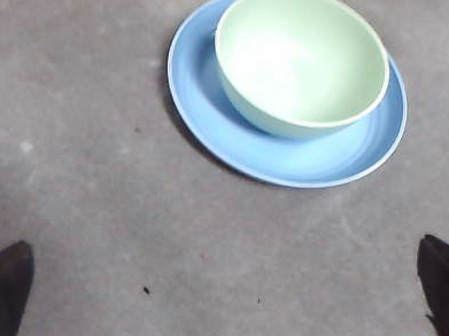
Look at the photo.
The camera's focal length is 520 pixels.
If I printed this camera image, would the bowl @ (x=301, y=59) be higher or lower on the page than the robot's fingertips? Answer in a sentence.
In the camera image, the bowl @ (x=301, y=59) appears higher than the robot's fingertips.
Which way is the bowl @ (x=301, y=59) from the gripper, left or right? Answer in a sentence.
To center on the bowl @ (x=301, y=59), the arm must translate right.
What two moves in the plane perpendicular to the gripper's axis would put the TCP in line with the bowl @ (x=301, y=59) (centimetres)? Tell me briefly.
Move 6.4 centimetres right and 3.4 centimetres down.
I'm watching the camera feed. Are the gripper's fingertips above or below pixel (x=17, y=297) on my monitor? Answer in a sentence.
The gripper's fingertips appear above pixel (x=17, y=297) in the shot.
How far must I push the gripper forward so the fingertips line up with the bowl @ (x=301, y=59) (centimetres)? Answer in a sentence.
Moving straight along its axis, the tool tip reaches the level of the bowl @ (x=301, y=59) after 35.2 centimetres.
